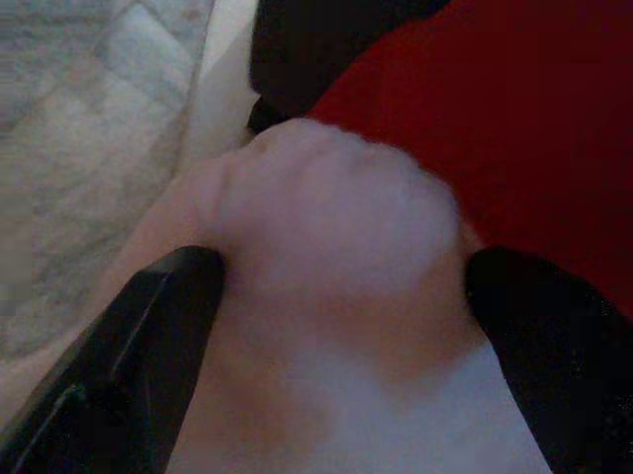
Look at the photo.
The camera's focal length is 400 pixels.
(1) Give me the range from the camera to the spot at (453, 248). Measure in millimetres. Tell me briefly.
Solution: About 94 mm from the camera.
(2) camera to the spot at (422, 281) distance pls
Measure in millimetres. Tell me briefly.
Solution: Approximately 91 mm.
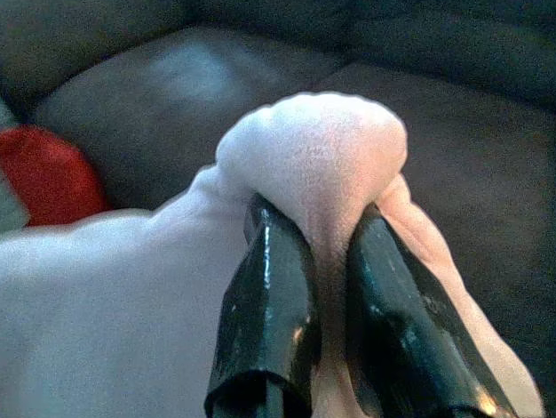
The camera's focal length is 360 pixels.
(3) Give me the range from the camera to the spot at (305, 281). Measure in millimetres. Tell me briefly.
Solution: About 61 mm from the camera.
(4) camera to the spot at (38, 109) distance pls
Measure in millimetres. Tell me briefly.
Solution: Approximately 830 mm.
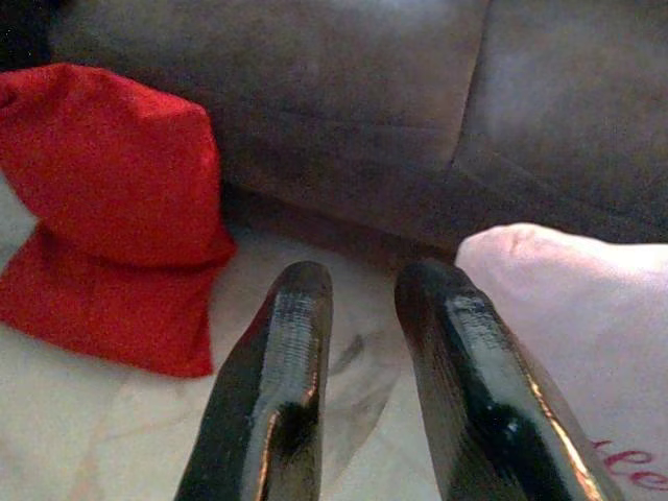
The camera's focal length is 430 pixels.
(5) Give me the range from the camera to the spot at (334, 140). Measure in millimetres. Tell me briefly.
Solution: About 515 mm from the camera.
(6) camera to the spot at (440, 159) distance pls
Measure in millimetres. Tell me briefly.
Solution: Approximately 504 mm.
